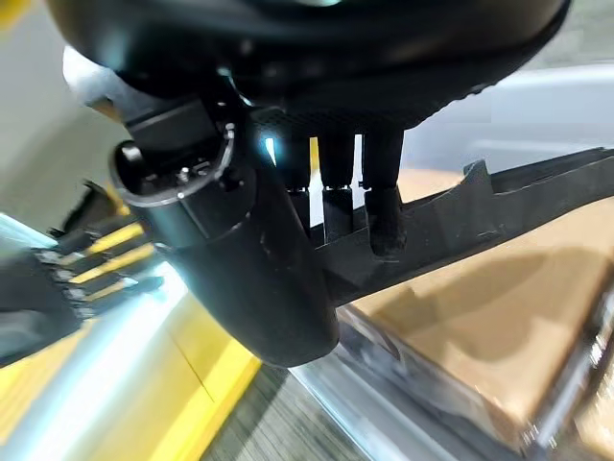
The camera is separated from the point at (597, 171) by 5.5 in.
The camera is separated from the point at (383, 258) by 4.1 in.
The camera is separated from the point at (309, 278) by 3.2 in.
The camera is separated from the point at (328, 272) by 3.9 in.
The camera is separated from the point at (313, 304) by 3.4 in.
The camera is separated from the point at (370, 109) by 2.5 in.
